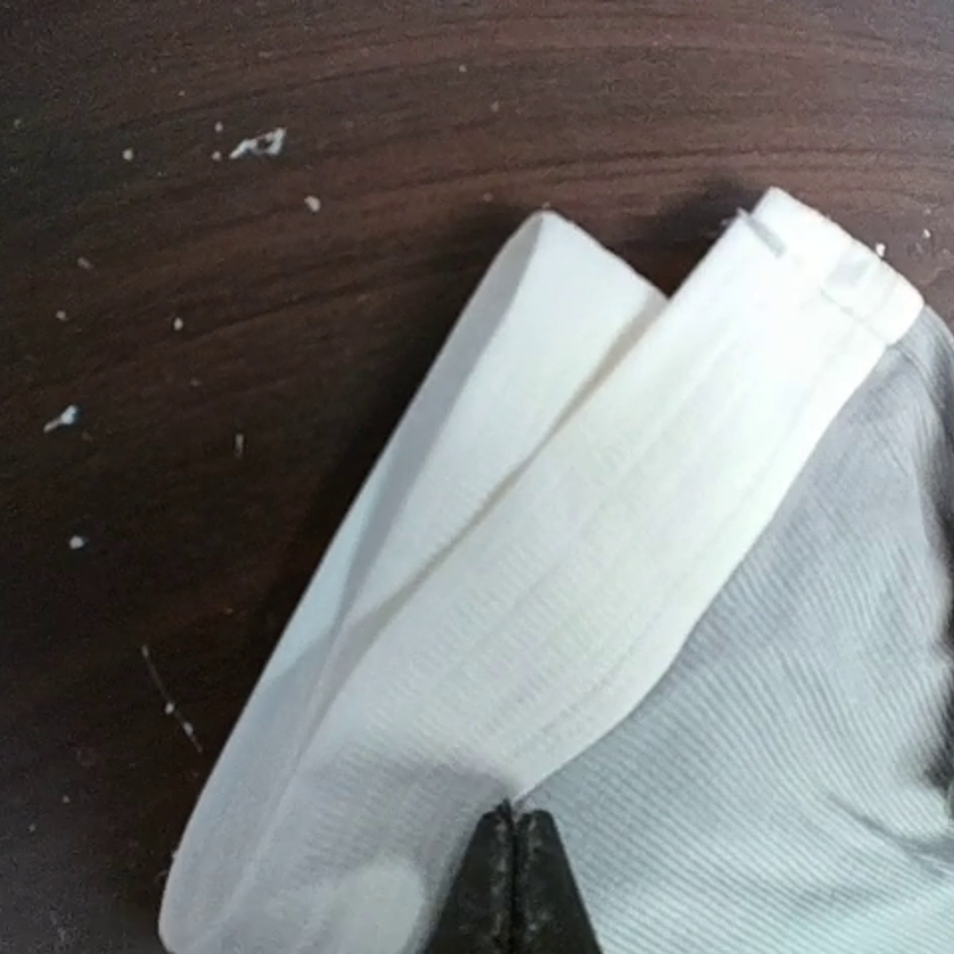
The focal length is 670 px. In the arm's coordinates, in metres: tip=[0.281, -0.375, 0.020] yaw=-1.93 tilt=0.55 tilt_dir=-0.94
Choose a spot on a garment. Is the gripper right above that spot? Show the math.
Garment: at (670, 581)
Where the gripper would land: (511, 837)
Offset right in the picture ≈ 0.025 m
Offset up in the picture ≈ 0.039 m
Picture right, in the arm's axes = (cos(yaw), sin(yaw)) = (cos(-1.93), sin(-1.93)) = (-0.352, -0.936)
Picture up, in the arm's axes = (-sin(yaw), cos(yaw)) = (0.936, -0.352)
Move = offset right × picture right + offset up × picture up = 0.025 × (-0.352, -0.936) + 0.039 × (0.936, -0.352) = (0.028, -0.037) m
Target = tip + move = (0.281, -0.375) + (0.028, -0.037) = (0.309, -0.412) m
Distance to move = √(0.028² + (-0.037)²) = 0.046 m
Lined up (within 0.02 m)? 0.046 ≥ 0.02, so no
